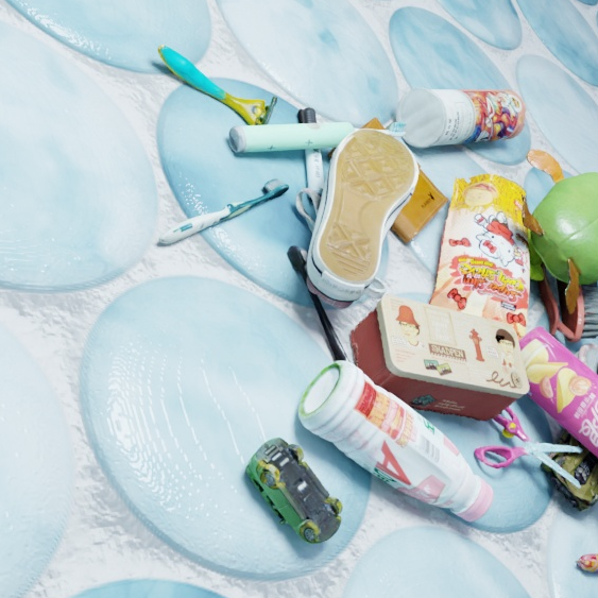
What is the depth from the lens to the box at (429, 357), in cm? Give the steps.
Edges: (350, 339), (528, 382)
Actual span across the view ≈ 18.0 cm
Span in the image = √((528 − 350)² + (382 − 339)²) = 183 px
Focal length ≈ 970 px
Distance from the camera = focal length × actual span ÷ span in the image = 970 × 18.0 ÷ 183 = 95.4 cm
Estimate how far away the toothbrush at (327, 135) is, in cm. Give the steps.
Edges: (228, 140), (404, 132)
Actual span across the view ≈ 18.5 cm
Span in the image = √((404 − 228)² + (140 − 132)²) = 176 px
Distance from the camera = focal length × actual span ÷ span in the image = 970 × 18.5 ÷ 176 = 102.0 cm
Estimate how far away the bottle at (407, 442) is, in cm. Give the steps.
Edges: (309, 383), (490, 504)
Actual span across the view ≈ 19.3 cm
Span in the image = √((490 − 309)² + (504 − 383)²) = 218 px
Distance from the camera = focal length × actual span ÷ span in the image = 970 × 19.3 ÷ 218 = 85.9 cm
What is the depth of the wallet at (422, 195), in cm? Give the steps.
Edges: (362, 127), (437, 212)
Actual span across the view ≈ 12.9 cm
Span in the image = √((437 − 362)² + (212 − 127)²) = 113 px
Distance from the camera = focal length × actual span ÷ span in the image = 970 × 12.9 ÷ 113 = 110.7 cm
